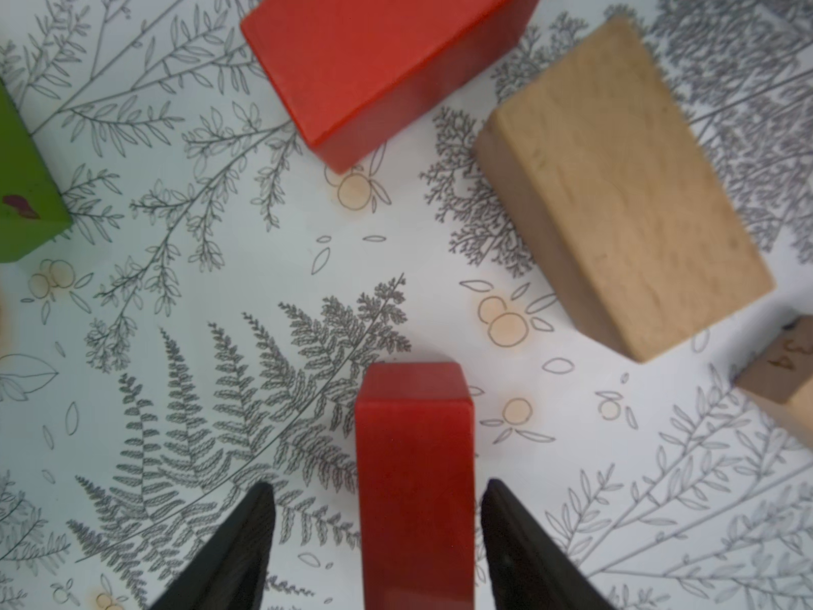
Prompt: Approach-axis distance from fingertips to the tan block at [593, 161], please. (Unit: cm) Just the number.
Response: 0.9

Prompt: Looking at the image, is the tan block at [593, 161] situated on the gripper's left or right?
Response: right

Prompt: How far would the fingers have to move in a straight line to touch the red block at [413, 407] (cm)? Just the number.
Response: 3.4

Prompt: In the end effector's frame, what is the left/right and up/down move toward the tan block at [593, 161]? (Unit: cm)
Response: right: 4.3 / up: 8.1

